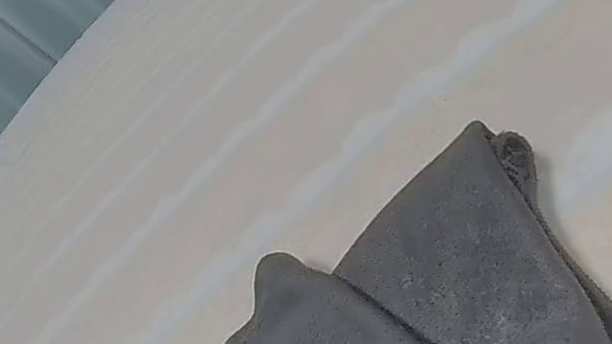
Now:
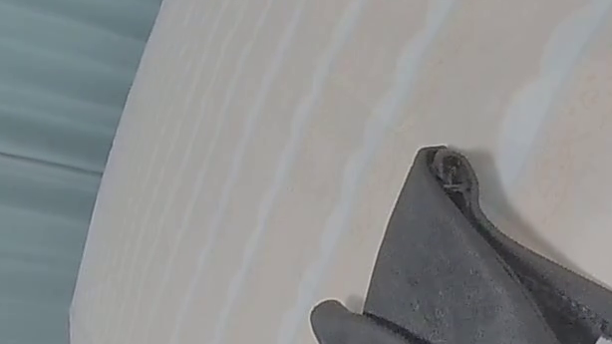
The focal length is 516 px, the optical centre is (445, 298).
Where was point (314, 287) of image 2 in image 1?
[267, 237]
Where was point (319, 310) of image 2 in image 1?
[270, 260]
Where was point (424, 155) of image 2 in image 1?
[479, 127]
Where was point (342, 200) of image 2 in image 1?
[338, 156]
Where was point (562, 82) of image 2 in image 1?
out of view
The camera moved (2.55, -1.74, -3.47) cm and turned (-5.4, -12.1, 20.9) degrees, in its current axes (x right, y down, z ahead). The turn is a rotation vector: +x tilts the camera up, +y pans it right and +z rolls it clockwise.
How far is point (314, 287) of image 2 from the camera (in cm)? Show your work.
Same point in image 1: (267, 237)
Lens distortion: too large to triangulate
Estimated depth: about 23.4 cm
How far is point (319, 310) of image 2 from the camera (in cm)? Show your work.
Same point in image 1: (270, 260)
Lens distortion: small
Corrected for the turn = (270, 260) rotated by (5.4, 12.1, -20.9) degrees = (372, 258)
Disparity in x = 372 - 319 = 53 px
Pixels from centre = 372 - 445 = -73 px
Depth = (focal length * move right - pixels from centre * move ahead) / disparity = (516 * 2.55 - (-73) * (-3.47)) / 53 = (1315.8 - 253.31) / 53 = 1062.49 / 53 = 20.0 cm
